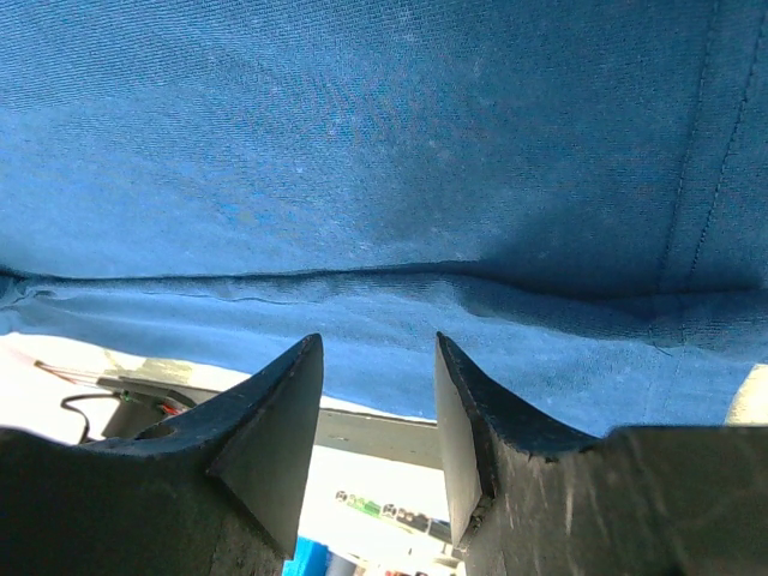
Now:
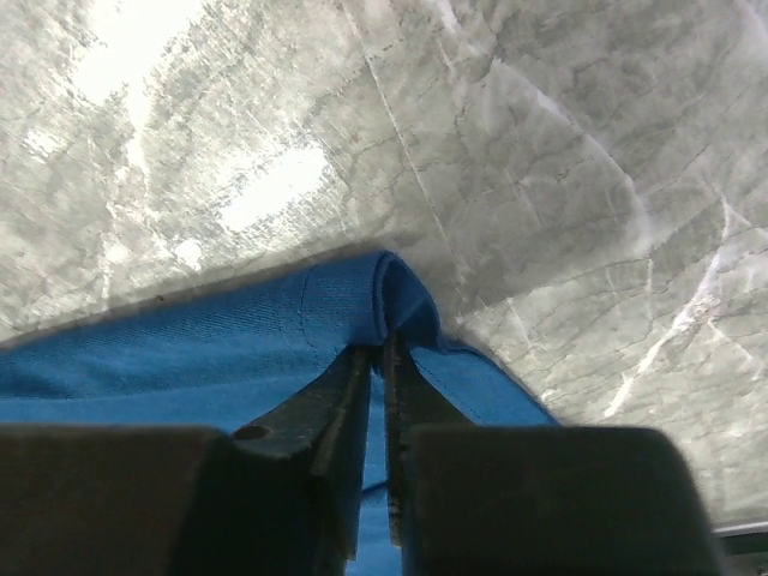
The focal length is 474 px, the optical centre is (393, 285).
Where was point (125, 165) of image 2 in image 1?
out of view
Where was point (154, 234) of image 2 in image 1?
out of view
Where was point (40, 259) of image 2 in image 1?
out of view
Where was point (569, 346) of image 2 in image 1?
out of view
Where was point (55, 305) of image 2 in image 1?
out of view
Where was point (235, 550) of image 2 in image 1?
on the gripper
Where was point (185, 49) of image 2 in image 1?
out of view
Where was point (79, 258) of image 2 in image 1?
out of view
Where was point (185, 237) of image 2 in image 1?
out of view
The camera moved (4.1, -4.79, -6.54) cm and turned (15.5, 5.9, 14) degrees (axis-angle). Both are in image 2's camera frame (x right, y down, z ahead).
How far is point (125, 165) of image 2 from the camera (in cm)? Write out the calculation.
Match in image 1: out of view, so can't triangulate
Depth by eye ~ 11.0 cm
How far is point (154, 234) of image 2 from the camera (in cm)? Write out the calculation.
Match in image 1: out of view, so can't triangulate
Depth by eye ~ 12.5 cm
